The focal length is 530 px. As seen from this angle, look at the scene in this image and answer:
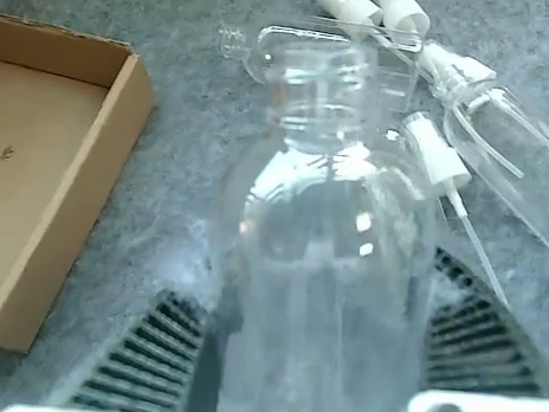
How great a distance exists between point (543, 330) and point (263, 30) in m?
0.221

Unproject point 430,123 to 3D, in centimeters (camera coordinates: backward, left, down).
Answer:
(-27.7, -8.1, -4.3)

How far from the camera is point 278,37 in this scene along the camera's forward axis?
12.51 inches

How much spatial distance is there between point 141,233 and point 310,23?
0.162 metres

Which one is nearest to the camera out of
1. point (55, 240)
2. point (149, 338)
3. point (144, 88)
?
point (149, 338)

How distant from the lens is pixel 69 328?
257 mm

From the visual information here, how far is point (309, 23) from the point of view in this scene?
0.321m

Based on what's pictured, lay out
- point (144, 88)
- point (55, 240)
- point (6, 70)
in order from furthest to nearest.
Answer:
point (6, 70) → point (144, 88) → point (55, 240)

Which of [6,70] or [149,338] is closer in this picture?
[149,338]

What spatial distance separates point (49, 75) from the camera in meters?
0.315

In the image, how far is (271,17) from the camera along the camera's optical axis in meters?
0.326

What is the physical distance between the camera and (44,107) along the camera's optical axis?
0.307 meters

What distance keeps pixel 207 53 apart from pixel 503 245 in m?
0.196

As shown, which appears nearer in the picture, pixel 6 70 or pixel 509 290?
pixel 509 290

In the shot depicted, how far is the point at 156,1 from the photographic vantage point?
1.103ft

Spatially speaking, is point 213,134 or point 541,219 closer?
point 541,219

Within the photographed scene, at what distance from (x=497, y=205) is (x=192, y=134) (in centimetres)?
16.5

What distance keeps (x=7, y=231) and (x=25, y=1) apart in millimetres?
161

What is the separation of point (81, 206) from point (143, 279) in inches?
1.84

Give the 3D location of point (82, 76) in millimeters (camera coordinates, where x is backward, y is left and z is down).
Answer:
(-305, 111, -75)

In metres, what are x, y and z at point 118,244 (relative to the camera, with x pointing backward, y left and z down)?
(-0.273, 0.079, 0.019)

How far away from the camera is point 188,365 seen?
9.8 cm

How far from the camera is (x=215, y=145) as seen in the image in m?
0.293
